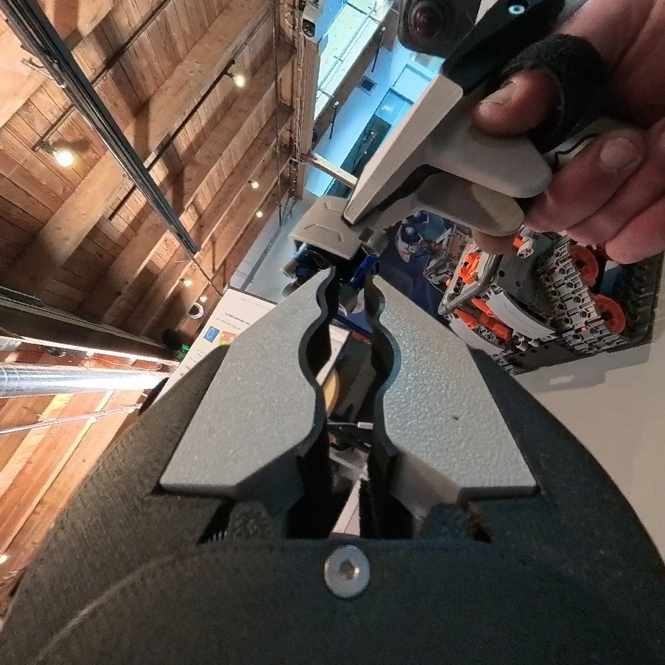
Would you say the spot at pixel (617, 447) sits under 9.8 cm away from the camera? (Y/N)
N

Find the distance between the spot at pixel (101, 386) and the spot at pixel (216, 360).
4648 mm

